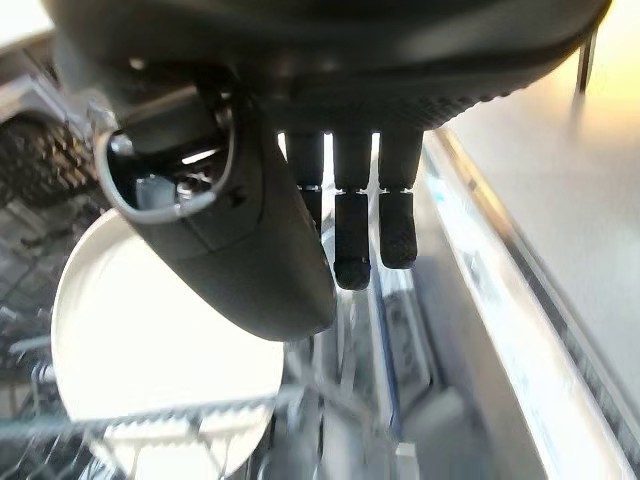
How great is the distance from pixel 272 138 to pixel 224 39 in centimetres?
2.0

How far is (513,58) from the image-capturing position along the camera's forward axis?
0.165 feet

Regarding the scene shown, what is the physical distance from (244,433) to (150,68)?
0.230 m

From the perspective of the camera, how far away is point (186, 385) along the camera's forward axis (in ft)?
0.773

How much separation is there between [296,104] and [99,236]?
228 millimetres

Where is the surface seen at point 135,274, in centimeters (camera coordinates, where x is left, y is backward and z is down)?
(14.5, -23.8, 2.0)

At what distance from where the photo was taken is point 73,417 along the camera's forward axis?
244 mm

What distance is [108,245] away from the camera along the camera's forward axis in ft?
0.759

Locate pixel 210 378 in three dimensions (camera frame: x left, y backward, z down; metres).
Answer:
(0.083, -0.229, 0.098)

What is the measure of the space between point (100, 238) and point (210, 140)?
0.228 m

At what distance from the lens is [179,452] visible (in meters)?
0.226

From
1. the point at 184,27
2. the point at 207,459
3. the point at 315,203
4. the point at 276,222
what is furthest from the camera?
the point at 207,459

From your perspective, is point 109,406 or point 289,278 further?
point 109,406

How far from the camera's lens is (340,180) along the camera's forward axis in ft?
0.438

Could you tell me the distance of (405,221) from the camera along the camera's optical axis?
13.3 cm

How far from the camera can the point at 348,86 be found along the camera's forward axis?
0.184 ft

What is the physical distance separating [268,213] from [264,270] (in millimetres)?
14

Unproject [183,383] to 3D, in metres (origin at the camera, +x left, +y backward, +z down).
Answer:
(0.107, -0.236, 0.105)

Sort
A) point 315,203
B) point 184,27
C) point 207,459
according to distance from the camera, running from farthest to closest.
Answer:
point 207,459 > point 315,203 > point 184,27

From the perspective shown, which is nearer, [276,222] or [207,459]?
[276,222]

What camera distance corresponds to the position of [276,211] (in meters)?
0.063

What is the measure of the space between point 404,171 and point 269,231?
0.085 m
